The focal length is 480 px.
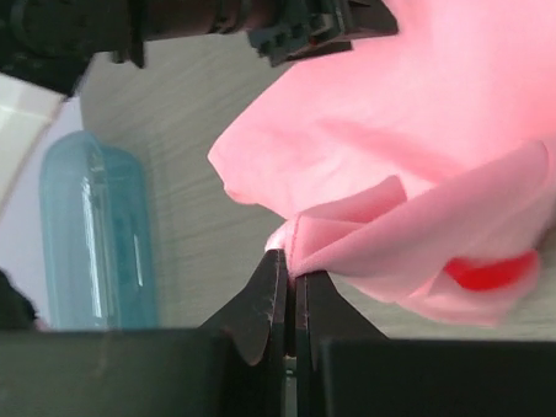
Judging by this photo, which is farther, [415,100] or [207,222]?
[207,222]

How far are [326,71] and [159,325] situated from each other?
45.1cm

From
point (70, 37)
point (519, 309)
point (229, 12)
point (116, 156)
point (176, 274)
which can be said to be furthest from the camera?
point (116, 156)

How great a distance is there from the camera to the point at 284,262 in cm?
13.8

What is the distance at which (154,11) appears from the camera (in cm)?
26.8

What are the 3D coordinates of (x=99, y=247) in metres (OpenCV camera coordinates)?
(-0.301, 0.067, 0.826)

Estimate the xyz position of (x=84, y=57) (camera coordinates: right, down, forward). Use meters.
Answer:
(-0.100, -0.078, 0.252)

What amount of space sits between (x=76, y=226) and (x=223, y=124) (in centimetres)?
40.2

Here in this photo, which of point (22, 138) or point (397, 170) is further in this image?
point (397, 170)

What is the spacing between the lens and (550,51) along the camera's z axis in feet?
1.080

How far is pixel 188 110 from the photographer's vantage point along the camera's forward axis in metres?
0.642

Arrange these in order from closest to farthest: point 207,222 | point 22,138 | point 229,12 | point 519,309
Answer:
point 22,138
point 229,12
point 519,309
point 207,222

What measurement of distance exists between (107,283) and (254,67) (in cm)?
46.6

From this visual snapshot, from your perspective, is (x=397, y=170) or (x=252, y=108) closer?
(x=397, y=170)

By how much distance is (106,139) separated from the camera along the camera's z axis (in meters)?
0.807

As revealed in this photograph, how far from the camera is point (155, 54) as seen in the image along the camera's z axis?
2.272 feet

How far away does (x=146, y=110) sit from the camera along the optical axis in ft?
2.342

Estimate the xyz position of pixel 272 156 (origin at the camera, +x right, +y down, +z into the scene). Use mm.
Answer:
(-5, -52, 490)

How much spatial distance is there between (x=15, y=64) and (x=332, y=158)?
0.909ft

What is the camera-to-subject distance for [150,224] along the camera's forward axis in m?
0.721

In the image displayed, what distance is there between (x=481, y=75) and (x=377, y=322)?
9.20 inches

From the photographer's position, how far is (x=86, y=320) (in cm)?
83.5

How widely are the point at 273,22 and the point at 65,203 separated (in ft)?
2.083
